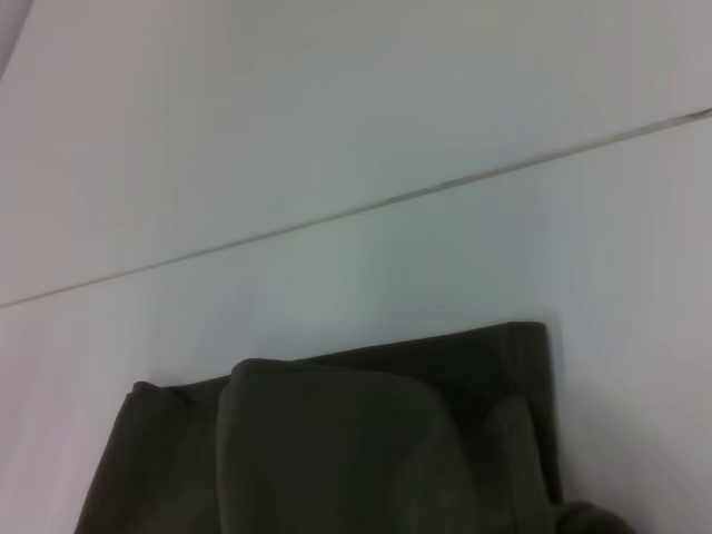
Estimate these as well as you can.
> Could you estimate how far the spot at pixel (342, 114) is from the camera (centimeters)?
About 40.6 centimeters.
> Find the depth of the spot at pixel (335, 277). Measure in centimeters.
About 34.9 centimeters.
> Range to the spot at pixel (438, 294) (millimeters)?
About 307 millimeters.
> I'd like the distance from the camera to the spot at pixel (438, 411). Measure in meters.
About 0.246 meters.
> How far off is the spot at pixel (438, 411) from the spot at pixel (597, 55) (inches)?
About 7.3 inches.
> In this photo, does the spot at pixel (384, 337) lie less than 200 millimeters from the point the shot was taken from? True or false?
False.
